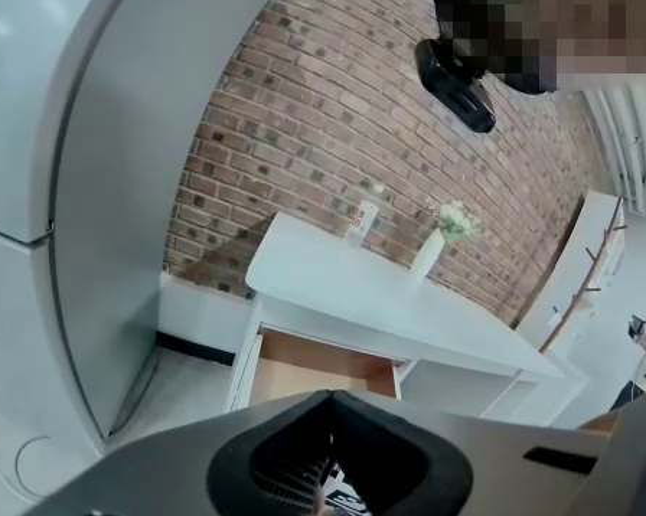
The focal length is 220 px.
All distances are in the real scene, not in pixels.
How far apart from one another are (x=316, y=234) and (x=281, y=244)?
283mm

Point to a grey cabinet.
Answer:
[52,133]

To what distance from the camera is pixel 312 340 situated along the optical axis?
33.1cm

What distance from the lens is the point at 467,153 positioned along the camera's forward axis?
80.4 cm

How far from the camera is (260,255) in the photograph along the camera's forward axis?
282 millimetres

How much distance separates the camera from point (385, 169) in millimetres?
778

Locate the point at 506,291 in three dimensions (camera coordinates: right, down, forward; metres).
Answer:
(1.180, 0.186, 1.140)

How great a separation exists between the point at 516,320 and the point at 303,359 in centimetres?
178.4

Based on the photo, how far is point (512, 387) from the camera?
53.4 cm

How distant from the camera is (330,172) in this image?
752 mm

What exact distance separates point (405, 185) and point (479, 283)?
732mm

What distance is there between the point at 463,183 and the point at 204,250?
3.581 ft

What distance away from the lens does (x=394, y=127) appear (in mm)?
731

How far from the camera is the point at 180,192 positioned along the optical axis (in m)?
0.68

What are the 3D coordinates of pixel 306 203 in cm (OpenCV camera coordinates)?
(-5.9, -19.3, 77.3)

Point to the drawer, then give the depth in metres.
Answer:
[310, 371], 0.414 metres

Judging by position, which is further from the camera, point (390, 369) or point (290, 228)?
point (290, 228)

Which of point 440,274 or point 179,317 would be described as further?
point 440,274

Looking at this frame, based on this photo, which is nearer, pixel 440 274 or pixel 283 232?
pixel 283 232
